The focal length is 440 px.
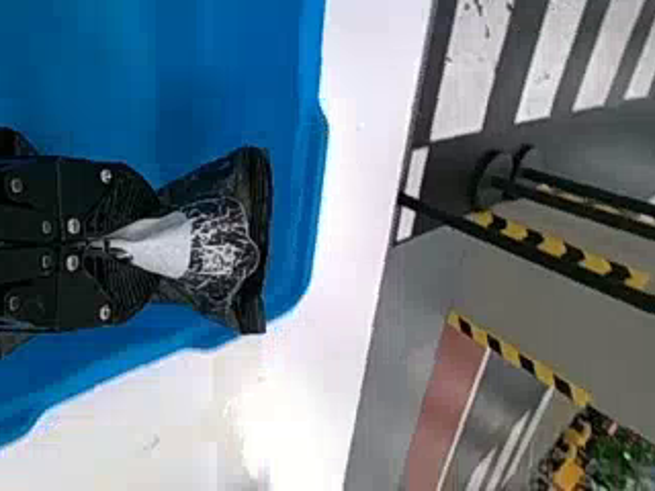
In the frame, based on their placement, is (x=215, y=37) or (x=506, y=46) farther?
(x=506, y=46)

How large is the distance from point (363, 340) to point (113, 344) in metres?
0.338

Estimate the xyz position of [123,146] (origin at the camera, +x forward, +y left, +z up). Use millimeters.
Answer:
(235, 111, 54)

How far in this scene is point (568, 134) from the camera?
2870 mm

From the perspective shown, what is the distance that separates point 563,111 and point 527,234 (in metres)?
0.917

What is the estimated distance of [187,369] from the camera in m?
0.340

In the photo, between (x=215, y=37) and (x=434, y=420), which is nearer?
(x=215, y=37)

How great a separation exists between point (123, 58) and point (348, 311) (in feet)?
1.057

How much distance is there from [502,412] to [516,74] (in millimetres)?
3993

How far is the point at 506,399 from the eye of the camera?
4.831 meters

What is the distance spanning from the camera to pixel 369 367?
7.683ft

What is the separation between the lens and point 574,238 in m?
2.225

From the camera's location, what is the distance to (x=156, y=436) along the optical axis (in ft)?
1.140

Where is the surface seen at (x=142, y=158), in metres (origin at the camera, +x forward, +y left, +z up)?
(0.244, 0.105, 0.049)

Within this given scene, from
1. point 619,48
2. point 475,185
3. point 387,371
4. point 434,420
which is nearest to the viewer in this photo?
point 475,185

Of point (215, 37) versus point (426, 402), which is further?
point (426, 402)

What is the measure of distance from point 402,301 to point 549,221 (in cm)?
88.4

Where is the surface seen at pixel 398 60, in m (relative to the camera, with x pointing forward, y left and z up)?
(0.360, -0.056, 0.150)

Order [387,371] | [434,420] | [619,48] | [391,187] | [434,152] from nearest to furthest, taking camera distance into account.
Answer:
[391,187] → [434,152] → [387,371] → [619,48] → [434,420]

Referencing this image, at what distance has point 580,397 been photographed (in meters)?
2.236

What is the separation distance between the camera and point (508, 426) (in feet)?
18.316

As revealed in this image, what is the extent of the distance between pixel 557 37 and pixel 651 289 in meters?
1.265

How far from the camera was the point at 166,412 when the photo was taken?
0.343 metres
